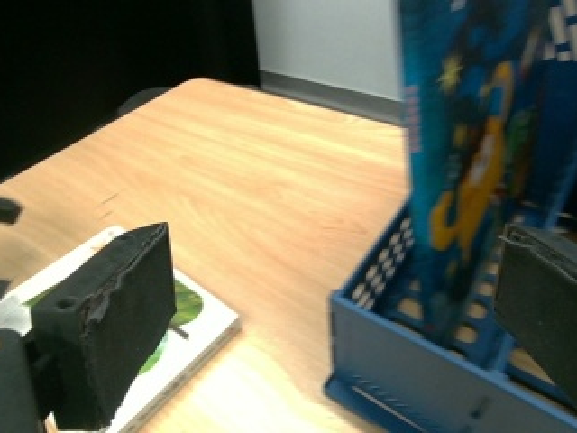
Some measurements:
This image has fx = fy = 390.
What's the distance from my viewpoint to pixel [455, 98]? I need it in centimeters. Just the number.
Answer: 17.0
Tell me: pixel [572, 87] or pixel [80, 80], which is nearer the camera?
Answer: pixel [572, 87]
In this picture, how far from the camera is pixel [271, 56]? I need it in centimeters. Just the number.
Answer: 185.5
